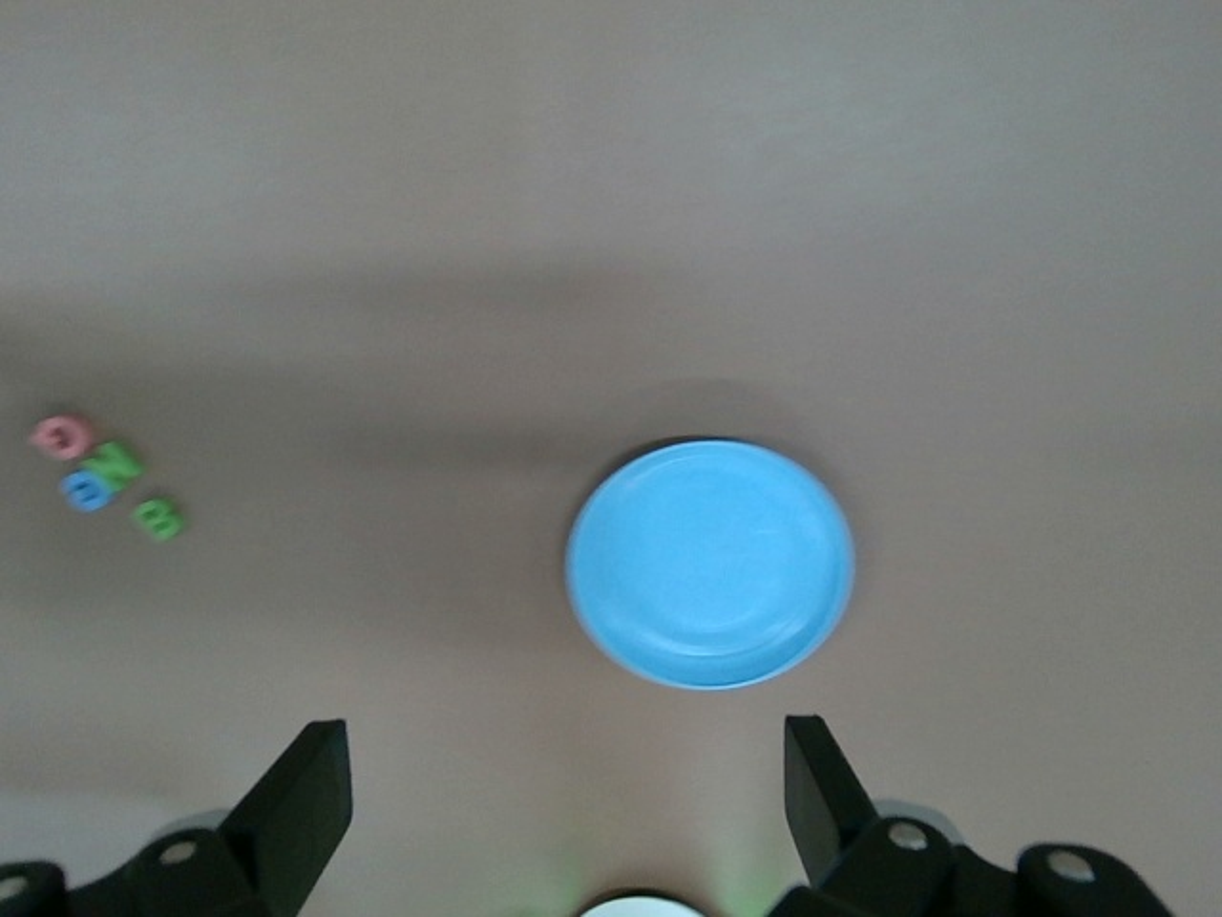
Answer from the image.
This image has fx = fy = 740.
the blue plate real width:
20.1 centimeters
